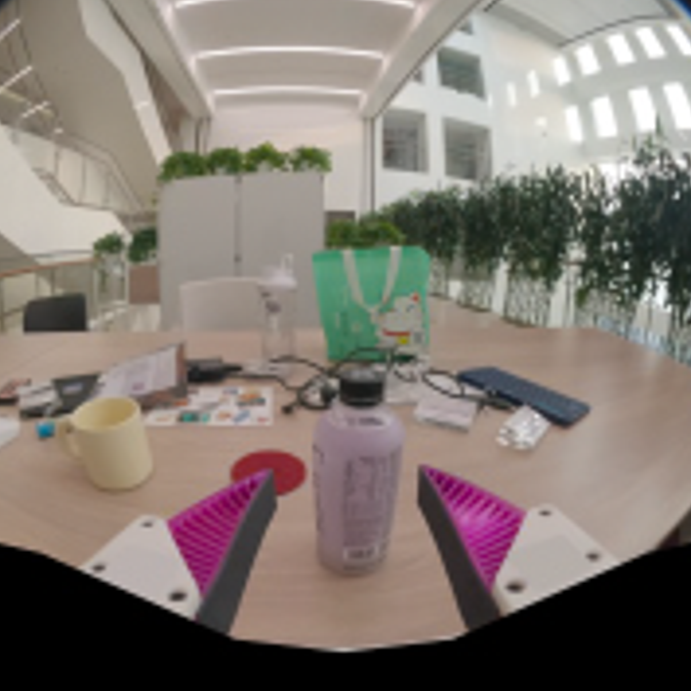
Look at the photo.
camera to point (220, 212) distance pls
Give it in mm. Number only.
2848
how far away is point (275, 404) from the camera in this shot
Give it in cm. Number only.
55.7
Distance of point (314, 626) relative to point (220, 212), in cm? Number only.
323.4
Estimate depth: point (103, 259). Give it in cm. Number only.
288.5
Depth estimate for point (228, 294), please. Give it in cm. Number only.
117.8
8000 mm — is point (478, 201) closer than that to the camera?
Yes
